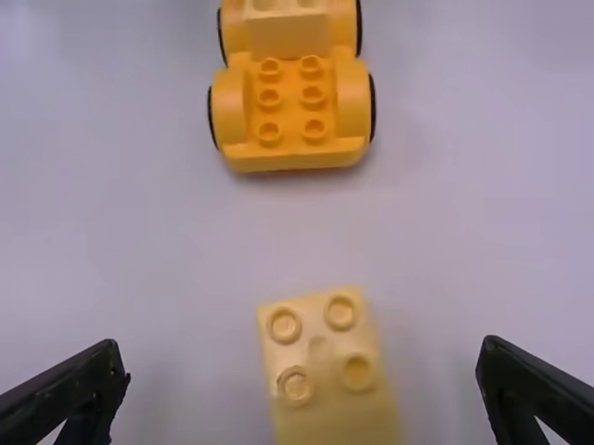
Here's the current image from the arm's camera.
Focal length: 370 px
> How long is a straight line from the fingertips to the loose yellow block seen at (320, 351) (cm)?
0.7
